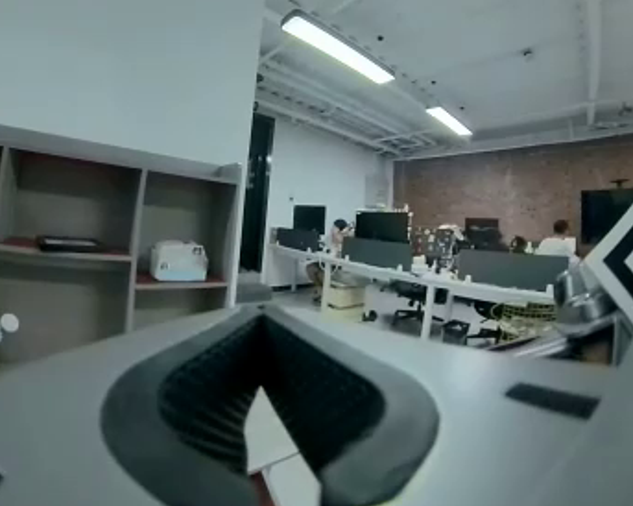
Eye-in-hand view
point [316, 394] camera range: 0.1 metres.
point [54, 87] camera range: 0.4 metres.
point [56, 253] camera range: 0.4 metres.
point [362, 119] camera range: 3.7 metres.
